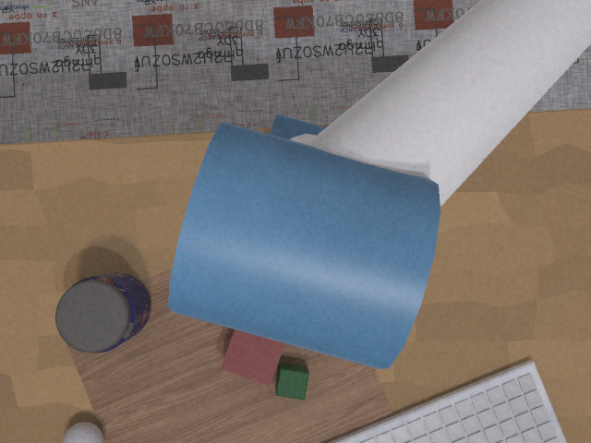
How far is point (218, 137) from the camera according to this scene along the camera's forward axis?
21.5 cm

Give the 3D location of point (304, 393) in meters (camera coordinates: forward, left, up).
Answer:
(0.667, -0.009, -0.185)

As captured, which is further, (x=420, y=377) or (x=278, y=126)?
(x=420, y=377)

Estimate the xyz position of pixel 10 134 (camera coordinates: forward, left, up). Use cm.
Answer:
(163.9, 75.8, 23.2)

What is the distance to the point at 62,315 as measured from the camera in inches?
23.34

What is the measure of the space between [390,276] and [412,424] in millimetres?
537

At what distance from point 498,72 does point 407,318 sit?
0.129 meters

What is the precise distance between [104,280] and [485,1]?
0.447 metres

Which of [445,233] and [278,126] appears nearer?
[278,126]

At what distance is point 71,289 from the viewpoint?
0.594 m

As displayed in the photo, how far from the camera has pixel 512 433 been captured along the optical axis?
693 millimetres

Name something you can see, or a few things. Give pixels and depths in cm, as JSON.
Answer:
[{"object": "block", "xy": [252, 357], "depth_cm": 64.8}, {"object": "jar", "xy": [102, 312], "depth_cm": 59.4}]

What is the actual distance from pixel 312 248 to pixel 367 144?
0.178 feet

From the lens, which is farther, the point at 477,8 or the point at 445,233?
the point at 445,233

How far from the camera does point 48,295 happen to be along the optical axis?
27.52 inches

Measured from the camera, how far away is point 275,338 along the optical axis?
22.6 cm

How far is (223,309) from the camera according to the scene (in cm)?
21.5

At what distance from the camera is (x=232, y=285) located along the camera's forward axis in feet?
0.678
